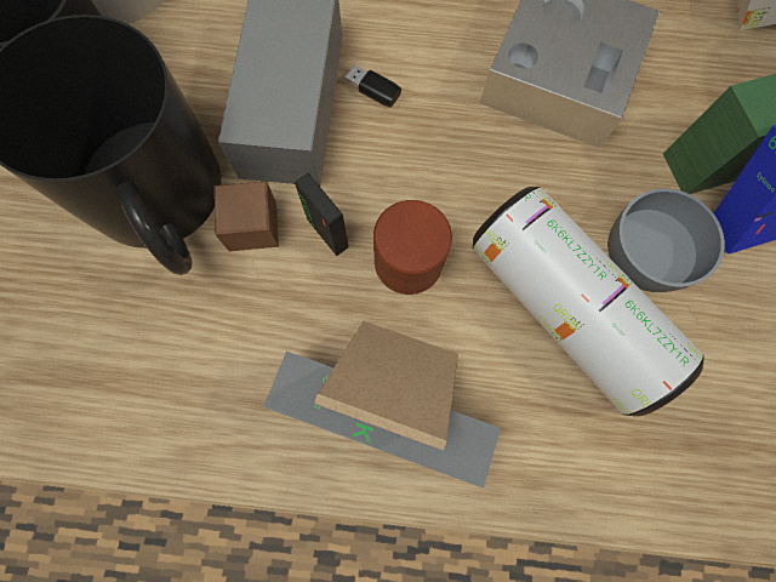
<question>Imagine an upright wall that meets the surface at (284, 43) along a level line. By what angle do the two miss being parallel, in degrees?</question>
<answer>90 deg</answer>
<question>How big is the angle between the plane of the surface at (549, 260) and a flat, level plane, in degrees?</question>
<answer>21 deg</answer>
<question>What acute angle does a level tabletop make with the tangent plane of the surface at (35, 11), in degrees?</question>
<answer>90 deg</answer>
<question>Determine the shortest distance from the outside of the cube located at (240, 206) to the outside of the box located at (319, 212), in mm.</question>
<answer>19 mm</answer>
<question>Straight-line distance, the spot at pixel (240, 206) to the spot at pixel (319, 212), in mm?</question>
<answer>56 mm</answer>
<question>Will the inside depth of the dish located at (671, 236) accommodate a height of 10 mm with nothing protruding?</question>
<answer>yes</answer>
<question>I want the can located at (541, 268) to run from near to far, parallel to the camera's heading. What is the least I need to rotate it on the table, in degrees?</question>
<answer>42 deg</answer>
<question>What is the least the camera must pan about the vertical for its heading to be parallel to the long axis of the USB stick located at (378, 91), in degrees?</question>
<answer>61 deg</answer>
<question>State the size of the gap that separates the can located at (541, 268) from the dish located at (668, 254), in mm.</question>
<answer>13 mm</answer>
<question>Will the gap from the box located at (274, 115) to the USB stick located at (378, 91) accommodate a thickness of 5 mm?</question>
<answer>yes</answer>
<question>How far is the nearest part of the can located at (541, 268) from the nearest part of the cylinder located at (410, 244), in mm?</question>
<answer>15 mm</answer>
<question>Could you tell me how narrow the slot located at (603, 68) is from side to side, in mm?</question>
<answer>15 mm</answer>
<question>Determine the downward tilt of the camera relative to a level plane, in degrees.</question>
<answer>75 deg</answer>
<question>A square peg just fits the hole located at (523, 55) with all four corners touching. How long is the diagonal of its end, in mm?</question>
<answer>19 mm</answer>
